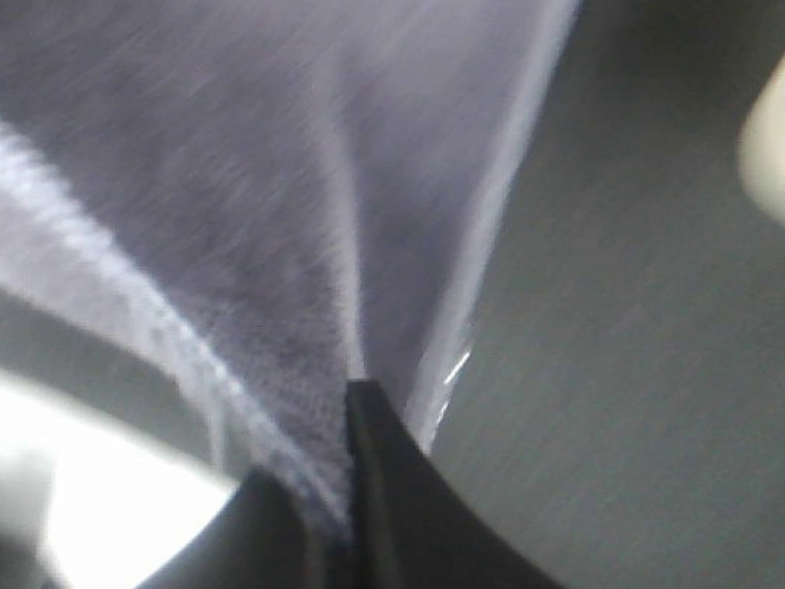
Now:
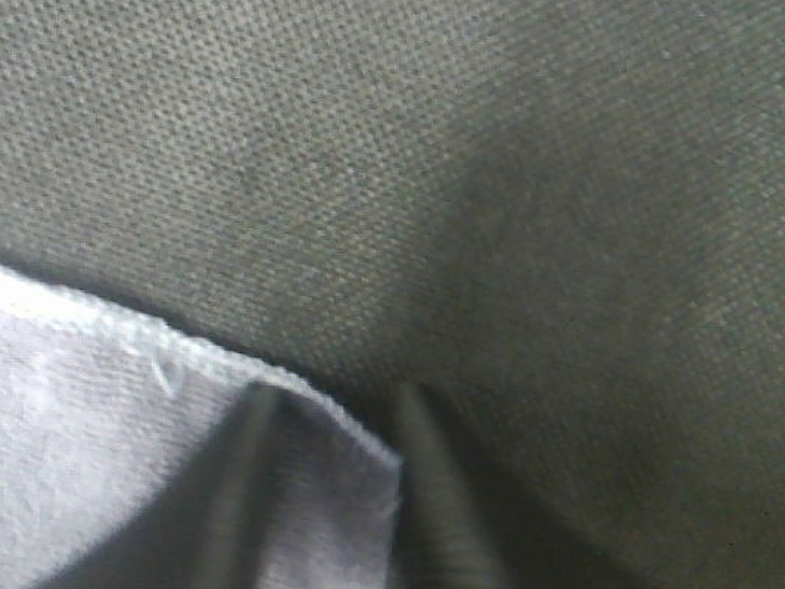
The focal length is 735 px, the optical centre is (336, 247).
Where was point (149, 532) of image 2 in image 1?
on the gripper
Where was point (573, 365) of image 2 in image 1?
out of view
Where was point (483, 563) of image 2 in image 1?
on the gripper
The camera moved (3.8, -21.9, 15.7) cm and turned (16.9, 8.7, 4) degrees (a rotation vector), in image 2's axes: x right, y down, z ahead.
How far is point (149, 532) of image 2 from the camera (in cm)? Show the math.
Match in image 1: it moves with the camera, so can't triangulate
Depth by eye ≈ 7.5 cm
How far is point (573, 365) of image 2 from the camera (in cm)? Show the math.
Match in image 1: out of view, so can't triangulate
Depth by eye ≈ 12.6 cm
